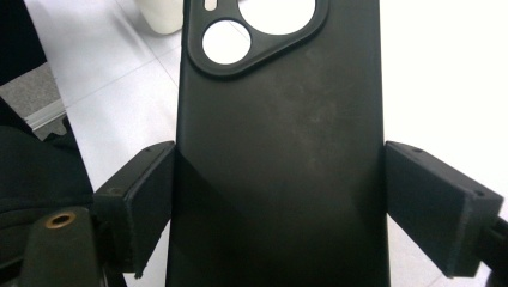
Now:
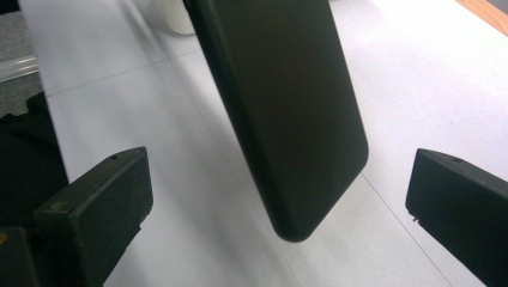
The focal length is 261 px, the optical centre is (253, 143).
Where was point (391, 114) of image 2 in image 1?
hidden
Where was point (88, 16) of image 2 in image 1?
[90, 38]
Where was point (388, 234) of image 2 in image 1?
hidden
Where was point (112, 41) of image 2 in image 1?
[109, 53]
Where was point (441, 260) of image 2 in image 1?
hidden
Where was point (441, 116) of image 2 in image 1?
[422, 54]
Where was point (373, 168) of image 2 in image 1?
hidden
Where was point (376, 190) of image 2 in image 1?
hidden
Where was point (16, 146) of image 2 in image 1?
[53, 152]
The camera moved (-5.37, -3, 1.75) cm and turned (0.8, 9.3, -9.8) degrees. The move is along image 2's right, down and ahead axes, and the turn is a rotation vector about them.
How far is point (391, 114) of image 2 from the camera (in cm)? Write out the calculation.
In image 1: hidden, so can't triangulate
Estimated depth: about 24.8 cm
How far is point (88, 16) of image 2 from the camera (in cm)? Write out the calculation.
In image 1: (90, 38)
Lens distortion: small
With the camera's turn undone = (90, 38) rotated by (-0.8, -9.3, 9.8) degrees = (49, -3)
Shift in x = 49 - 88 = -39 px
Pixels from centre = 49 - 253 = -204 px
Depth = (focal length * move right - pixels from centre * move ahead) / shift = (261 * (-5.37) - (-204) * 1.75) / (-39) = (-1401.57 - (-357)) / (-39) = -1044.57 / (-39) = 26.8 cm
